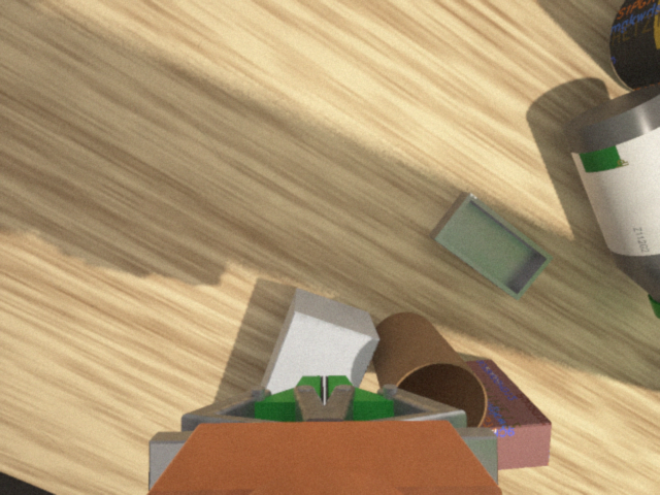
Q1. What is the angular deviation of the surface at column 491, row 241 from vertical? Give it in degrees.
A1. 90

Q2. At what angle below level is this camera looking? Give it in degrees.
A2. 78

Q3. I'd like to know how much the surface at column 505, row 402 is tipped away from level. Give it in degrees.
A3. 90

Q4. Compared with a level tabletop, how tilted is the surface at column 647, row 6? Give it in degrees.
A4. 90

